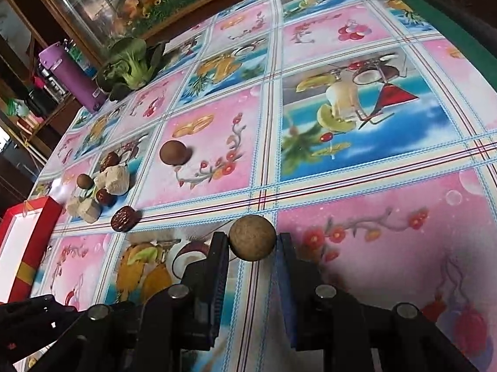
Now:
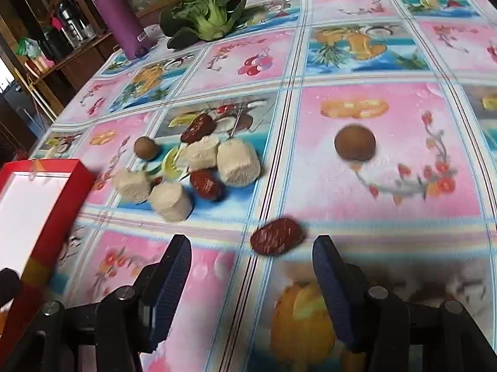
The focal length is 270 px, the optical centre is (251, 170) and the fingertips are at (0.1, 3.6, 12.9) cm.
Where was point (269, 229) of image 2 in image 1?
[117, 214]
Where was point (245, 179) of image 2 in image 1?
[121, 189]
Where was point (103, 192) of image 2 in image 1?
[64, 215]
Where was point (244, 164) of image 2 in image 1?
[114, 180]
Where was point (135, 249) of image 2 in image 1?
[75, 243]
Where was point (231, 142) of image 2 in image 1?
[114, 167]
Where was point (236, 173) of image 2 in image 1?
[112, 186]
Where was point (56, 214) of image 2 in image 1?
[36, 234]
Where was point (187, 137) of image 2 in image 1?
[101, 169]
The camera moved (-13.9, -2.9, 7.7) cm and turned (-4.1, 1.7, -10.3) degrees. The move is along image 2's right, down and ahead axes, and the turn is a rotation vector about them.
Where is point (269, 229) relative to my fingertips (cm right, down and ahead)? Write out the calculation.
Same point in image 1: (117, 214)
Lens distortion: too large to triangulate
Estimated depth ≈ 13.8 cm
Right of the camera = (x − centre x) × depth / focal length = (269 − 251) × 13.8 / 270 = 0.9 cm
Down from the camera = (y − centre y) × depth / focal length = (229 − 170) × 13.8 / 270 = 3.0 cm
From the fingertips = (right, down, depth) − fingertips = (0.9, 3.0, 13.8) − (0.1, 3.6, 12.9) = (0.8, -0.6, 0.9) cm
Between the fingers? maybe
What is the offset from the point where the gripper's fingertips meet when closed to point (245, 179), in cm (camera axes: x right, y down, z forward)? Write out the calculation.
Same point in image 1: (121, 189)
Lens distortion: too large to triangulate
Estimated depth ≈ 17.4 cm
Right of the camera = (x − centre x) × depth / focal length = (245 − 251) × 17.4 / 270 = -0.4 cm
Down from the camera = (y − centre y) × depth / focal length = (179 − 170) × 17.4 / 270 = 0.6 cm
From the fingertips = (right, down, depth) − fingertips = (-0.4, 0.6, 17.4) − (0.1, 3.6, 12.9) = (-0.5, -3.0, 4.5) cm
Between the fingers? no
